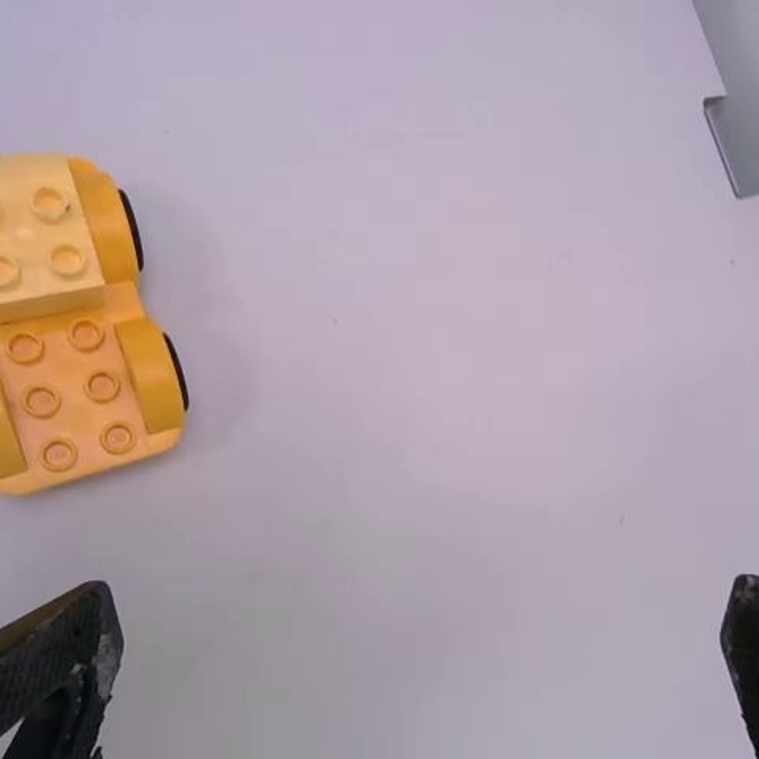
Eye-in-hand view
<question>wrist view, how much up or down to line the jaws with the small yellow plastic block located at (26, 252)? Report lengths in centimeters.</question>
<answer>Moving 3.4cm up aligns it.</answer>
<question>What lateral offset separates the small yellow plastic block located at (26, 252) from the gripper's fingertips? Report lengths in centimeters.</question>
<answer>10.4cm to the left.</answer>
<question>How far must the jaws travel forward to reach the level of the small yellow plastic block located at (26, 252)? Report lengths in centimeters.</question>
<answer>The small yellow plastic block located at (26, 252): 9.0cm.</answer>
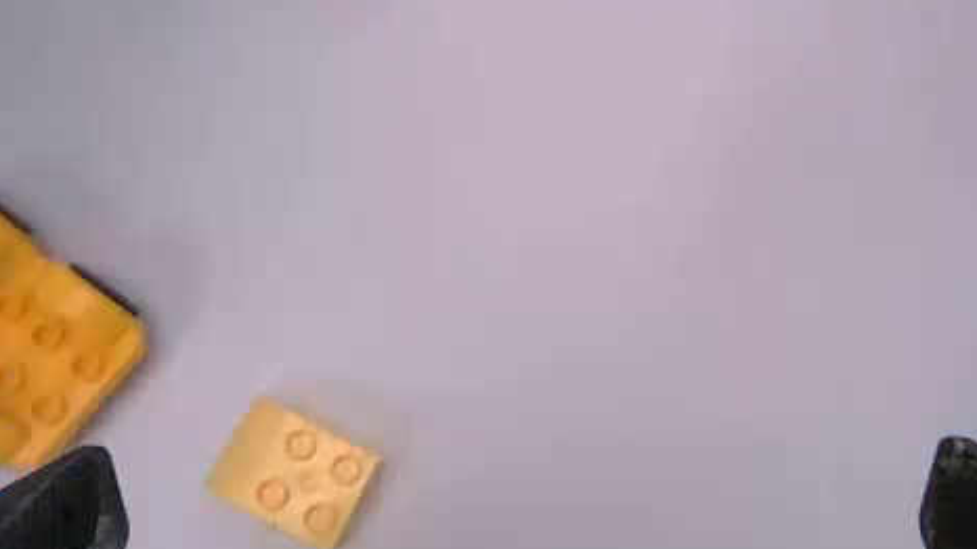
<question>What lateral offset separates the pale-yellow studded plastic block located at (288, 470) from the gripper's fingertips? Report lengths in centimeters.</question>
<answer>7.2cm to the left.</answer>
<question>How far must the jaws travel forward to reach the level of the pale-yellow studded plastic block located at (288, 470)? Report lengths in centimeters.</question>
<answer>The pale-yellow studded plastic block located at (288, 470): 11.6cm.</answer>
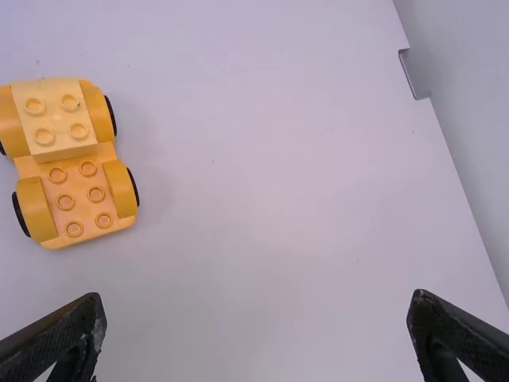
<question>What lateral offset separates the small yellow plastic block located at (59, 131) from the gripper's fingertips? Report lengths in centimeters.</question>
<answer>10.3cm to the left.</answer>
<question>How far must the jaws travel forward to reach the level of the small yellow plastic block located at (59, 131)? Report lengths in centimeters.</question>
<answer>The small yellow plastic block located at (59, 131): 8.9cm.</answer>
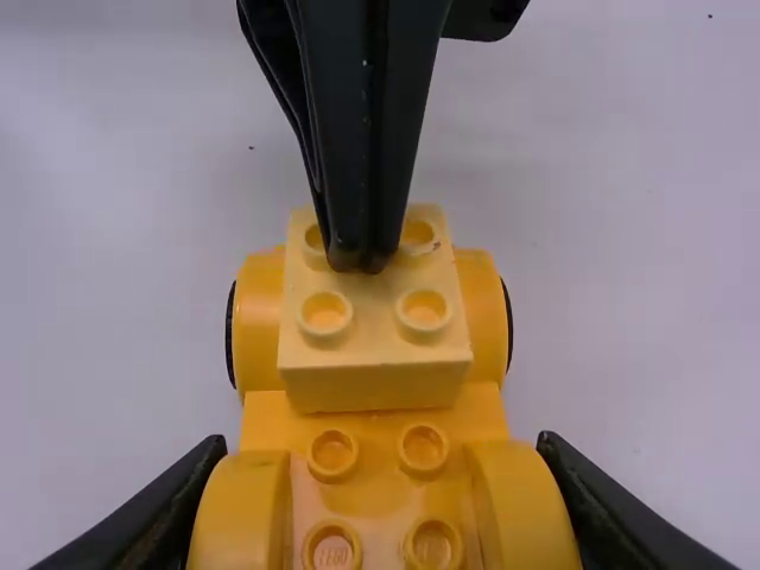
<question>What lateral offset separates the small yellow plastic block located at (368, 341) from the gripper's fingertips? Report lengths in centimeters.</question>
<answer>0.3cm to the left.</answer>
